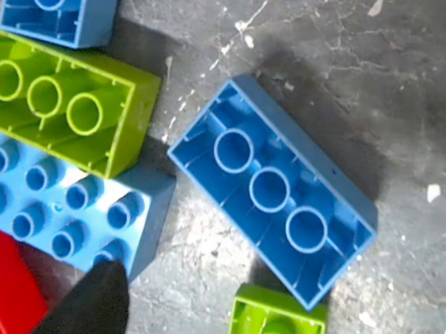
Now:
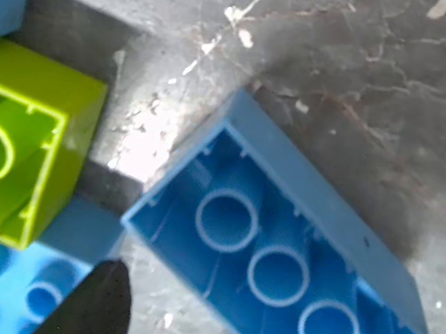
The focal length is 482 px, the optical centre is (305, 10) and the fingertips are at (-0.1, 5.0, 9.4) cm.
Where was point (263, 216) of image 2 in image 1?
[259, 149]
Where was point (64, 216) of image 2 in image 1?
[133, 170]
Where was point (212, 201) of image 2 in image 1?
[224, 137]
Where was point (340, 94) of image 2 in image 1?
[314, 75]
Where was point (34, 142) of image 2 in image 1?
[115, 104]
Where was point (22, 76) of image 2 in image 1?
[109, 65]
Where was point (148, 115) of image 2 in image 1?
[188, 100]
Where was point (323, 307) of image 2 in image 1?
[301, 211]
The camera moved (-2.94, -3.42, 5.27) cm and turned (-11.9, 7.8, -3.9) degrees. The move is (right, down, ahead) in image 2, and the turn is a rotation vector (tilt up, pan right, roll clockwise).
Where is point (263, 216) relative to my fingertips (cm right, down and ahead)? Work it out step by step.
In image 1: (259, 149)
Lens distortion: small
Corrected for the turn = (259, 149) rotated by (11.9, -7.8, 3.9) degrees = (188, 42)
Shift in y = 42 - 216 = -174 px
Pixels from centre = 42 - 10 = 32 px
Depth = (focal length × move down - pixels from centre × move ahead) / shift = (482 × (-3.42) - 32 × 5.27) / (-174) = (-1648.44 - 168.64) / (-174) = -1817.08 / (-174) = 10.4 cm
Right of the camera ≈ -0.9 cm
Down from the camera ≈ 4.2 cm
From the fingertips = (right, down, depth) - fingertips = (-0.9, 4.2, 10.4) - (-0.1, 5.0, 9.4) = (-0.8, -0.8, 1.0) cm
If I closed now, would that point be between the fingertips? maybe
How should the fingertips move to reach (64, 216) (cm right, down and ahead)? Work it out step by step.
In image 1: (133, 170)
Lens distortion: small
Corrected for the turn = (133, 170) rotated by (11.9, -7.8, 3.9) degrees = (57, 56)
Shift in y = 56 - 216 = -160 px
Pixels from centre = 56 - 10 = 46 px
Depth = (focal length × move down - pixels from centre × move ahead) / shift = (482 × (-3.42) - 46 × 5.27) / (-160) = (-1648.44 - 242.42) / (-160) = -1890.86 / (-160) = 11.8 cm
Right of the camera ≈ -5.9 cm
Down from the camera ≈ 4.7 cm
From the fingertips = (right, down, depth) - fingertips = (-5.9, 4.7, 11.8) - (-0.1, 5.0, 9.4) = (-5.8, -0.3, 2.4) cm
If I closed now, would that point be between the fingertips? no
